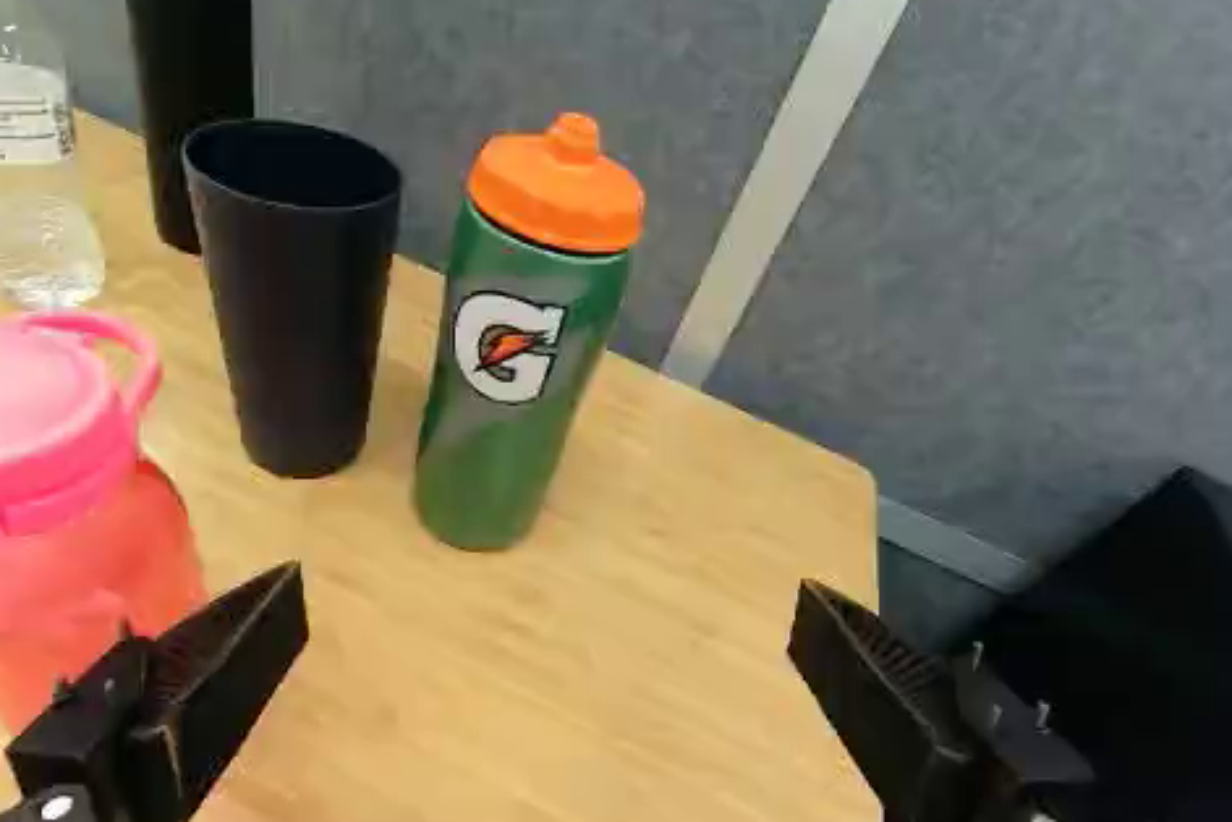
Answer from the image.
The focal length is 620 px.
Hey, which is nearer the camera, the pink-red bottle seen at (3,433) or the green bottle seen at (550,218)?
pink-red bottle
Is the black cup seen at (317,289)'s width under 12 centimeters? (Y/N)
Y.
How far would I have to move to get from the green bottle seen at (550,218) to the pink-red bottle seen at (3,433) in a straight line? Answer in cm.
17.6
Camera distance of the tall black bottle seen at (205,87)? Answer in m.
0.419
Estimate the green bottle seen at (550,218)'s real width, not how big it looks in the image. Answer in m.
0.072
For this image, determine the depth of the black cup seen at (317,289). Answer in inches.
11.0
